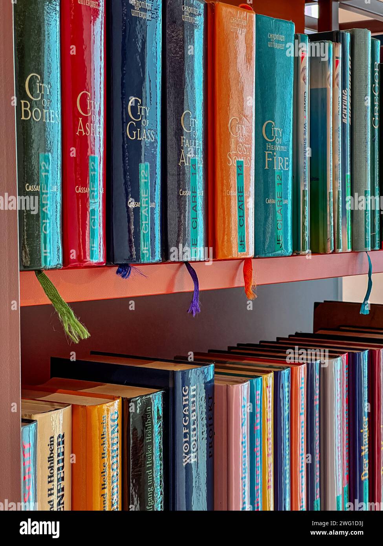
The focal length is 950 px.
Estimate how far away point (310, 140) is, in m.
0.967
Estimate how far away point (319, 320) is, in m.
1.292
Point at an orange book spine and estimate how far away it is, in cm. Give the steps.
Position in the image: (96, 456)
Endpoints: (96, 509), (98, 404)
Apparent size = √((98 - 96)² + (509 - 404)²) = 105 px
Real size ≈ 8.6 cm
Distance from the camera = focal length × real size / apparent size = 950 × 8.6 / 105 = 77.8 cm
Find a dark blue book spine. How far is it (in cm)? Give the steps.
Position in the image: (358, 429)
Endpoints: (358, 352), (358, 509)
Apparent size = 509 - 352 = 157 px
Real size ≈ 17.5 cm
Distance from the camera = focal length × real size / apparent size = 950 × 17.5 / 157 = 105.9 cm
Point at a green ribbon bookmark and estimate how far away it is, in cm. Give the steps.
Position in the image: (63, 310)
Endpoints: (37, 271), (81, 339)
Apparent size = √((81 - 37)² + (339 - 271)²) = 81 px
Real size ≈ 6.1 cm
Distance from the camera = focal length × real size / apparent size = 950 × 6.1 / 81 = 71.5 cm
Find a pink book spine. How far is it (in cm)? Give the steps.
Position in the image: (238, 446)
Endpoints: (238, 385), (238, 509)
Apparent size = 509 - 385 = 124 px
Real size ≈ 11.6 cm
Distance from the camera = focal length × real size / apparent size = 950 × 11.6 / 124 = 88.9 cm
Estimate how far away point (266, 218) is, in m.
0.889
